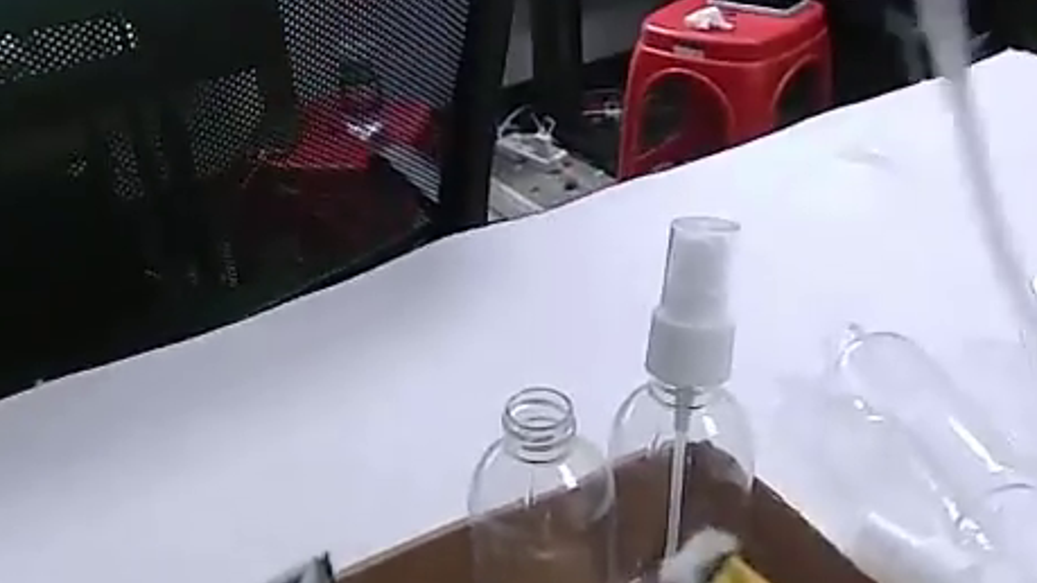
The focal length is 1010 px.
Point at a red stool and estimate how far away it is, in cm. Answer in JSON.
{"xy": [706, 89], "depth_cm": 177.1}
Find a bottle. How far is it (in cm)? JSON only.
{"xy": [543, 480], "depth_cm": 27.4}
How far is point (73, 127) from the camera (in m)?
0.60
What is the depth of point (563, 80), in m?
2.35
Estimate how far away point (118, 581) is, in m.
0.39
